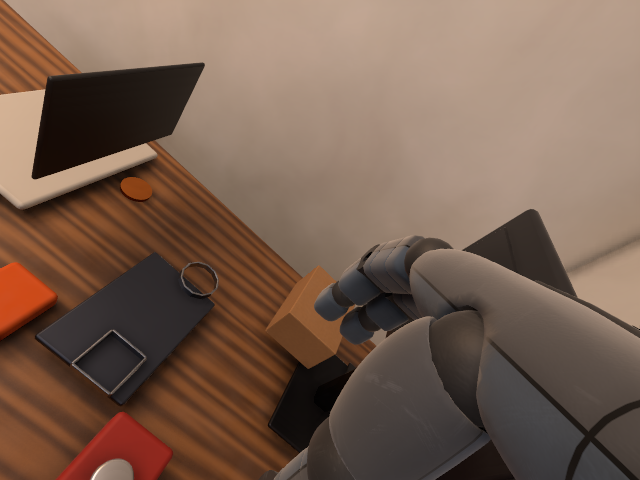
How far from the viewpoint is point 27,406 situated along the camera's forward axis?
0.425 m

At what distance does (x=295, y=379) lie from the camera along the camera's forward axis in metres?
0.655

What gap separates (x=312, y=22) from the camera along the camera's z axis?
79.6 centimetres

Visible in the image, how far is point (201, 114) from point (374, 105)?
53.3cm

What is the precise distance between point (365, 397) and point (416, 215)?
36.12 inches

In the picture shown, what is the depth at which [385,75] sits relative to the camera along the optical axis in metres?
0.798

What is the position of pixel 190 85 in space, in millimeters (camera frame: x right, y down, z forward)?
(-243, -290, 626)

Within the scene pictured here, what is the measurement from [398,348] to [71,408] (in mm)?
555

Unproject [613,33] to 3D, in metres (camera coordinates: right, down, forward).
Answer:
(0.557, -0.392, 0.633)

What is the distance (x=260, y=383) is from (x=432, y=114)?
2.341 feet

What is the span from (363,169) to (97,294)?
68.4 cm

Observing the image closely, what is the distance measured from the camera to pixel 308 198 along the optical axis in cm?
103.8

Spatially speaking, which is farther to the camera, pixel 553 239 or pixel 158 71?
pixel 553 239

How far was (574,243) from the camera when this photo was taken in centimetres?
83.9

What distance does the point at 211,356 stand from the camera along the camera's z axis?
60.8 cm

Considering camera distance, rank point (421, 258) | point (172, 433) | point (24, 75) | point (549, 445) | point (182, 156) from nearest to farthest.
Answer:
point (549, 445) < point (421, 258) < point (172, 433) < point (24, 75) < point (182, 156)

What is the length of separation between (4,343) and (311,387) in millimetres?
487

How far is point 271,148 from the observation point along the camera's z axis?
99.6 centimetres

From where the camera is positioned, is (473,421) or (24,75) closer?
(473,421)

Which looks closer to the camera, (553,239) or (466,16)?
(466,16)

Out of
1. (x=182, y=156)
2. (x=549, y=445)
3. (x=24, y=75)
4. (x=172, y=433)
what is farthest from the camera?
(x=182, y=156)

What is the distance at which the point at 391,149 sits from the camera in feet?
2.882

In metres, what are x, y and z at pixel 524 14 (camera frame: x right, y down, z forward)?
(0.406, -0.447, 0.662)
